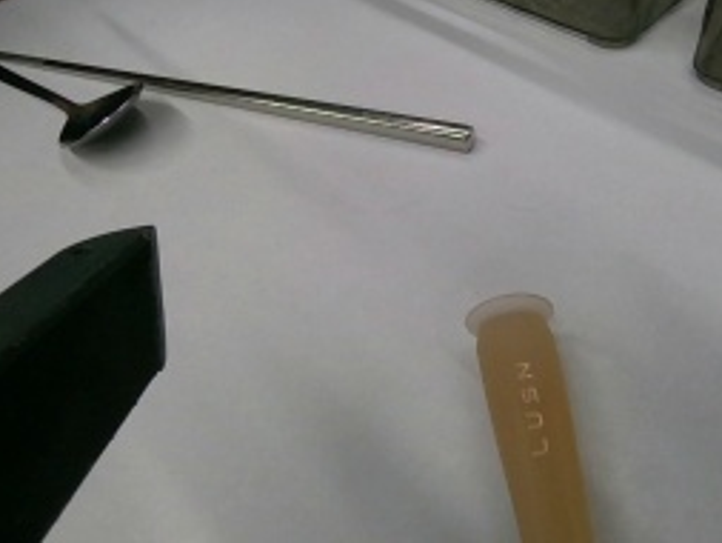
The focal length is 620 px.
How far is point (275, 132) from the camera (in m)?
0.222
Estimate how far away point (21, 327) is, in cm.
6.4
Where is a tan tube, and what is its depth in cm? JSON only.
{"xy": [509, 321], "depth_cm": 14.6}
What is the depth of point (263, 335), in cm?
16.7
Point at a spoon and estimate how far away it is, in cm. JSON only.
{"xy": [92, 115], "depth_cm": 23.1}
